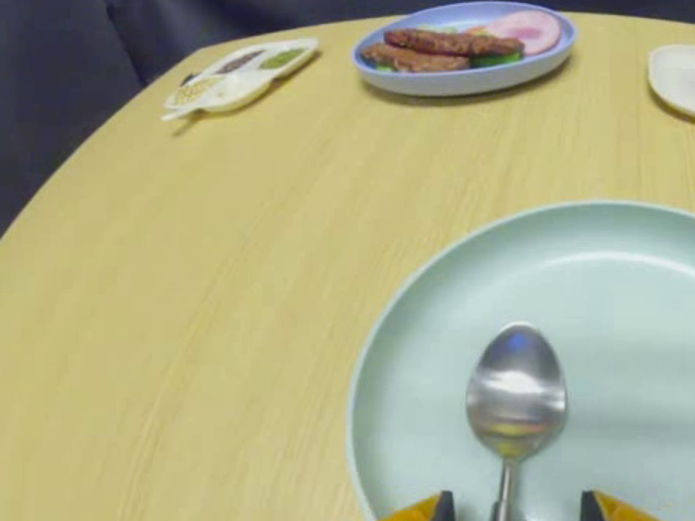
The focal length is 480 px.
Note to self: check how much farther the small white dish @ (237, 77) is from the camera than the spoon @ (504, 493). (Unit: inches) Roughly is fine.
14
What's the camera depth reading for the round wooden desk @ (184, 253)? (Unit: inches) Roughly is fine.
13
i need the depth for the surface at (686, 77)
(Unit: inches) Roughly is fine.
12
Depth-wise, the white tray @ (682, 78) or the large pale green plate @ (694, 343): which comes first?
large pale green plate
